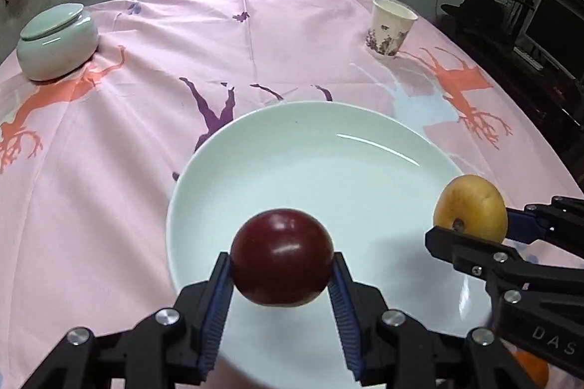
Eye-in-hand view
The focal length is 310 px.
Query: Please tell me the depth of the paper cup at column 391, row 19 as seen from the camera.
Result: 37.2 centimeters
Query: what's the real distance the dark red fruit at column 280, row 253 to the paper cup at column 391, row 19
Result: 40.1 centimeters
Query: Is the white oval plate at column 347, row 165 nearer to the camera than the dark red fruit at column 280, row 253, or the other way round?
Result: the dark red fruit
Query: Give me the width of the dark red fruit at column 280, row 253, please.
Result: 3.9 centimeters
